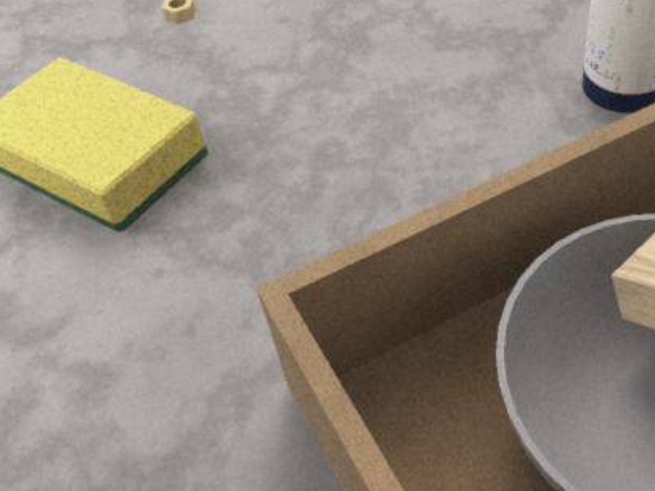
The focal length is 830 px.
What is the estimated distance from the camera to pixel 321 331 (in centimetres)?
35.5

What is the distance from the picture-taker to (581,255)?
14.13 inches

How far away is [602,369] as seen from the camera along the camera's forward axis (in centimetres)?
36.0

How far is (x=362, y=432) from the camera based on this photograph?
0.937 ft

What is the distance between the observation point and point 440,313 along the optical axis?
0.389 m

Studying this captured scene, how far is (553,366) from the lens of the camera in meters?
0.355

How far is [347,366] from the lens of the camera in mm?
382

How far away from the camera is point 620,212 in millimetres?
402

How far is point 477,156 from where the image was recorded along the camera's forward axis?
468 millimetres
